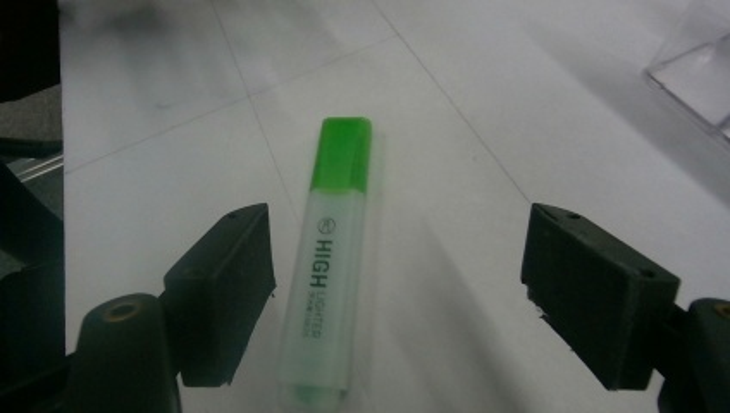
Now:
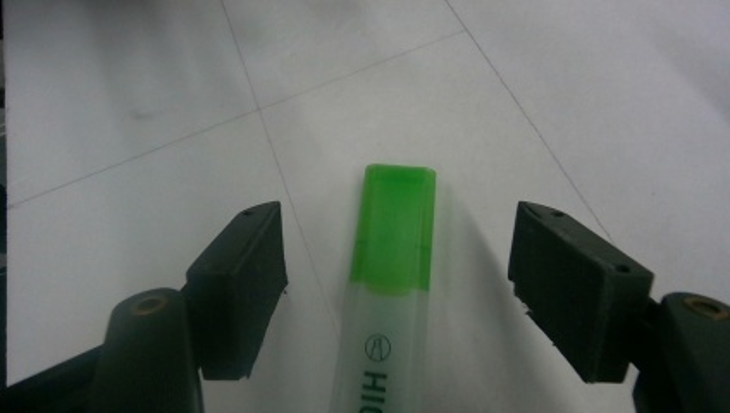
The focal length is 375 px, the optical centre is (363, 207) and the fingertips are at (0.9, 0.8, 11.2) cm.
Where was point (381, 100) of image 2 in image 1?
[336, 83]
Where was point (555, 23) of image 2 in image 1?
[461, 25]
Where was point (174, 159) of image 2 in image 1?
[186, 134]
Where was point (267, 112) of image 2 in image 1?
[255, 98]
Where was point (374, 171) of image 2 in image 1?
[326, 121]
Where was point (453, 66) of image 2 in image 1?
[388, 58]
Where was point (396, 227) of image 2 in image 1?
[340, 153]
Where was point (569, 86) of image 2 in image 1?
[469, 65]
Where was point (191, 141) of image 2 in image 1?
[199, 121]
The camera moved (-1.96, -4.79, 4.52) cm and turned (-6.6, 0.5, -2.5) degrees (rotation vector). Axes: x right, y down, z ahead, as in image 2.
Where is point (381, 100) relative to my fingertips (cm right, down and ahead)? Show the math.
In image 1: (336, 83)
Lens distortion: small
With the camera's turn undone = (336, 83) rotated by (6.6, -0.5, 2.5) degrees = (338, 32)
Shift in y = 32 - 100 = -68 px
Pixels from centre = 32 - 207 = -175 px
Depth = (focal length * move down - pixels from centre * move ahead) / shift = (375 * (-4.79) - (-175) * 4.52) / (-68) = (-1796.25 - (-791)) / (-68) = -1005.25 / (-68) = 14.8 cm
Right of the camera = (x - centre x) * depth / focal length = (381 - 363) * 14.8 / 375 = 0.7 cm
Down from the camera = (y - centre y) * depth / focal length = (100 - 207) * 14.8 / 375 = -4.2 cm
Offset = (right, down, depth) - fingertips = (0.7, -4.2, 14.8) - (0.9, 0.8, 11.2) = (-0.2, -5.0, 3.6) cm
Would the fingertips close on that exact spot? no
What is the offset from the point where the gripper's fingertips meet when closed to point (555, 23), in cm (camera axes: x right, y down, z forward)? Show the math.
In image 1: (461, 25)
Lens distortion: small
With the camera's turn undone = (461, 25) rotated by (6.6, -0.5, 2.5) degrees = (473, -26)
Shift in x = 473 - 555 = -82 px
Pixels from centre = 473 - 363 = 110 px
Depth = (focal length * move right - pixels from centre * move ahead) / shift = (375 * (-1.96) - 110 * 4.52) / (-82) = (-735 - 497.2) / (-82) = -1232.2 / (-82) = 15.0 cm
Right of the camera ~ 7.8 cm
Down from the camera ~ -7.5 cm
Offset = (right, down, depth) - fingertips = (7.8, -7.5, 15.0) - (0.9, 0.8, 11.2) = (6.9, -8.3, 3.8) cm
Would the fingertips close on that exact spot? no
